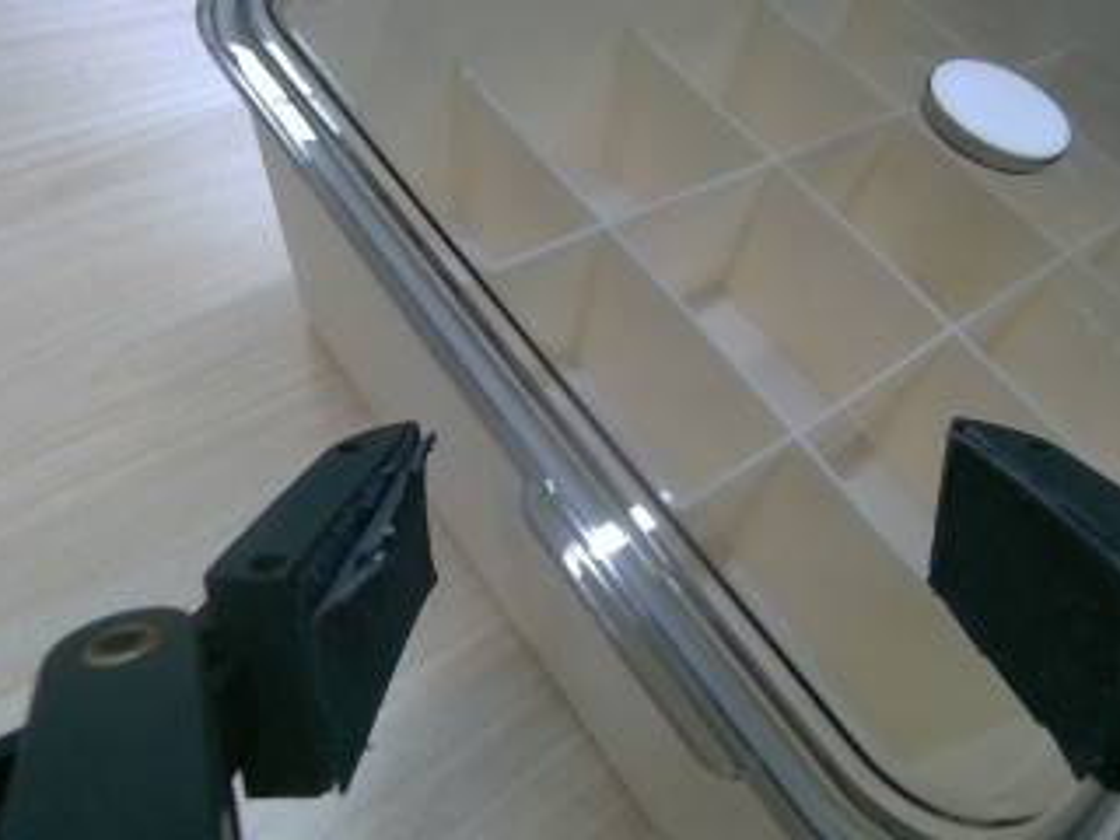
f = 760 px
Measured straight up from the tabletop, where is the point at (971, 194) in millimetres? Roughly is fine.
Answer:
Its height is 45mm.
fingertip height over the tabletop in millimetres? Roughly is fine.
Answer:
The drop is 72mm.
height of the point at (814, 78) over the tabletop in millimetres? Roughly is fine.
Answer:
Its height is 39mm.
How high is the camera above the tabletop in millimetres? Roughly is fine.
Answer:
The camera is at 168mm.
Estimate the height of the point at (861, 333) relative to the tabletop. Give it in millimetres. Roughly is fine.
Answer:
Its height is 30mm.
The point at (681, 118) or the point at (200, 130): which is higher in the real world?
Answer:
It's the point at (681, 118).
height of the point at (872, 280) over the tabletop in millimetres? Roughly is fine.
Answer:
Its height is 43mm.
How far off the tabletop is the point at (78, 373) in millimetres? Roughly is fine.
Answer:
Its height is 0mm.
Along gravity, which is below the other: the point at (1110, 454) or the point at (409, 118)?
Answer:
It's the point at (1110, 454).
